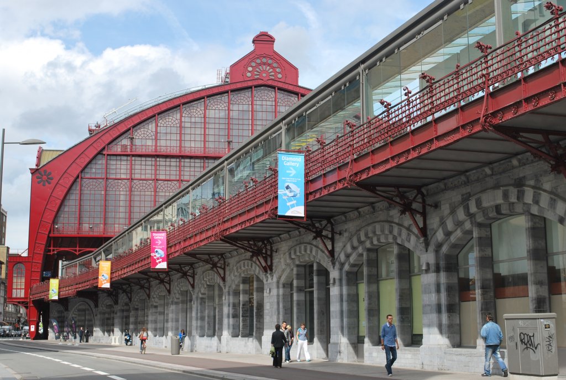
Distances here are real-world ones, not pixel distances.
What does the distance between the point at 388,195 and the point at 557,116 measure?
843cm

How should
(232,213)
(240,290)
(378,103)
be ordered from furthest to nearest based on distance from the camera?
(240,290) > (232,213) > (378,103)

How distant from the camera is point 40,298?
73.8 meters

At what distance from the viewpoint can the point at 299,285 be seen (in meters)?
31.1

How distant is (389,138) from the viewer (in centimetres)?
1886

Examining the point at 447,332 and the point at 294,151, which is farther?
the point at 294,151

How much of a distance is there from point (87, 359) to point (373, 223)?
664 inches

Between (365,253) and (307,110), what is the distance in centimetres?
668

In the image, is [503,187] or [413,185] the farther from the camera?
[413,185]

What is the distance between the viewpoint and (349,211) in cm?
2573

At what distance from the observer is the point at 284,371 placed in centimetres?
2194

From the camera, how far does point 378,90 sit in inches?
909

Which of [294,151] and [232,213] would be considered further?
[232,213]

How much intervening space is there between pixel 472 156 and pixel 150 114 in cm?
5806

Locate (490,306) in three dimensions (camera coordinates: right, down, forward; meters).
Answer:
(5.71, 3.19, 19.28)

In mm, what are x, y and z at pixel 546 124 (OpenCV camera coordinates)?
(5642, -1406, 14984)

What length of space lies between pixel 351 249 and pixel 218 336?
694 inches

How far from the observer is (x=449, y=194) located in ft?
66.9

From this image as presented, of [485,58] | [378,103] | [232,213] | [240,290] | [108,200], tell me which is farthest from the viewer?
[108,200]

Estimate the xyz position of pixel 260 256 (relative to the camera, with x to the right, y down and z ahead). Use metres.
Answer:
(-1.12, 3.25, 34.09)

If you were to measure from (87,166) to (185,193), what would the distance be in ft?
96.4

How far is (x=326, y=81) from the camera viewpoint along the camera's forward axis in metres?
26.7

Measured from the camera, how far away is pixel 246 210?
92.9 feet
